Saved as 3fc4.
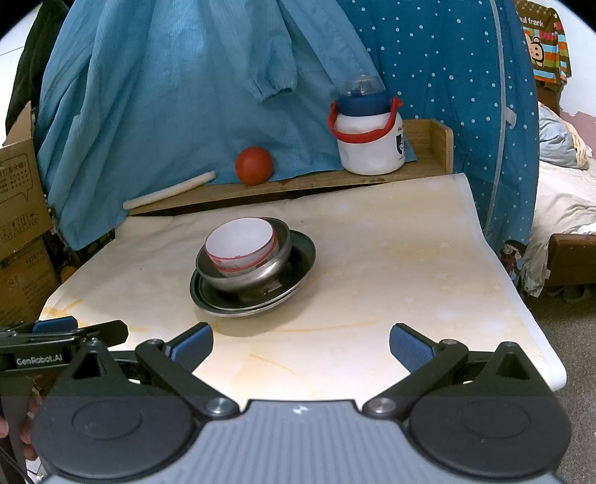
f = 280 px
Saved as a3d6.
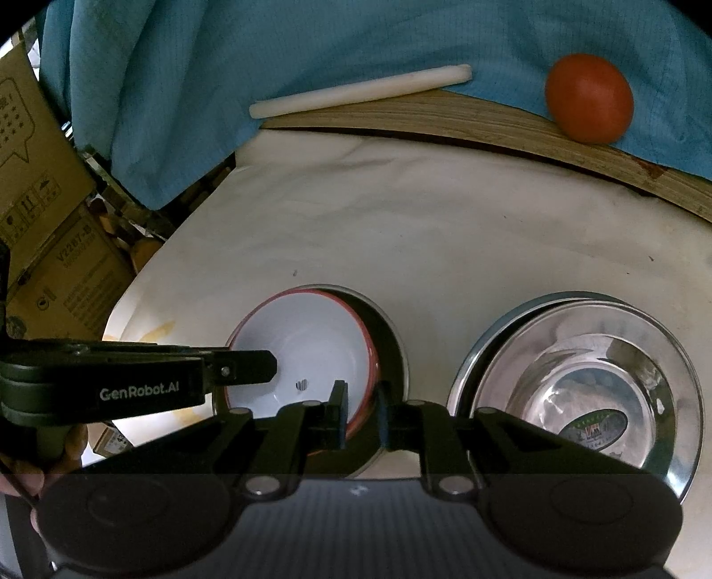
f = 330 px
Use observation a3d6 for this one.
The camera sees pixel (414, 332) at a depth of 8.7 inches.
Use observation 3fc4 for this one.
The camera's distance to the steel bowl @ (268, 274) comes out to 12.0 inches.
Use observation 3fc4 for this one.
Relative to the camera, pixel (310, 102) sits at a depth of 17.2 inches.
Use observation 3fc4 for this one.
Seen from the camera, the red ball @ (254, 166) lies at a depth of 17.9 inches.
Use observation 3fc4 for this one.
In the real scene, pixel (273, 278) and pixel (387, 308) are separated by 5.3 inches, point to point.
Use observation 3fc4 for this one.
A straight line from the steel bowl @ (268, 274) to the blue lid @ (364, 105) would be 11.0 inches long.
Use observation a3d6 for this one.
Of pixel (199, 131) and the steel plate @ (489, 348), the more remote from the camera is pixel (199, 131).
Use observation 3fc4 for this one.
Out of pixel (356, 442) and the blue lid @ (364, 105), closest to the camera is pixel (356, 442).
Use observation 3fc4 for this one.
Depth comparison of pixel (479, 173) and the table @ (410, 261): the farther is pixel (479, 173).
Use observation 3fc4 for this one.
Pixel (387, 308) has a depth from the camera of 11.6 inches.
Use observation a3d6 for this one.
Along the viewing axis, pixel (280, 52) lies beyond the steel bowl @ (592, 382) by 3.2 inches.
